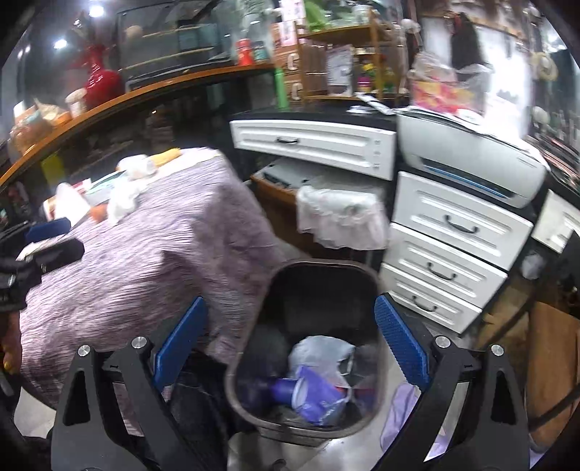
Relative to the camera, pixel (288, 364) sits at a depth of 510 mm.
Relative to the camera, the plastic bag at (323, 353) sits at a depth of 502 mm.
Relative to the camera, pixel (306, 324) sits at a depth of 520 mm.
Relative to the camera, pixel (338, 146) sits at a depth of 661 mm.
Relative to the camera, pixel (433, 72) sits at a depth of 367 mm.
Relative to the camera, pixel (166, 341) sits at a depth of 70 mm.
